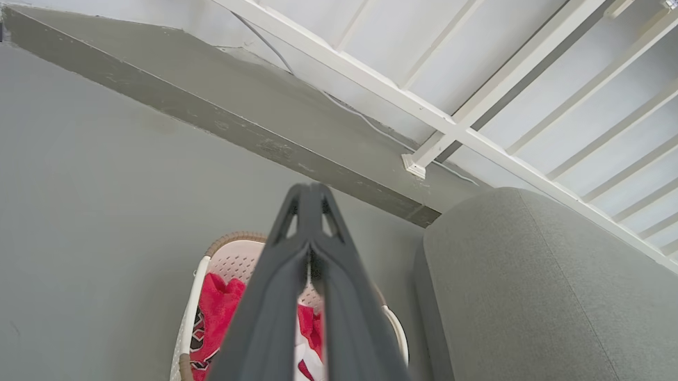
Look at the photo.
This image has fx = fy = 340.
Q1. how much farther is the point at (x=195, y=199) compared to the point at (x=128, y=281)
I need it in centimeters.
A1. It's 15.1 cm deeper.

Q2. how much further back is the point at (x=481, y=101) compared to the point at (x=40, y=29)
I need it in centimeters.
A2. About 34.8 cm further away.

Q3. From where this photo was taken, how far away is the point at (x=249, y=60), in centimeters?
A3. About 90.9 cm from the camera.

Q4. What's the range from the camera to the point at (x=628, y=14), in centimeters?
A4. 90.9 cm or so.

Q5. If I'm looking through this camera, how far away is the point at (x=108, y=207), in centimeters?
A5. 49.9 cm or so.

Q6. Taking depth into account, what's the distance between the point at (x=108, y=207) and the point at (x=628, y=14), in centimeters?
A6. Just about 128.5 cm.

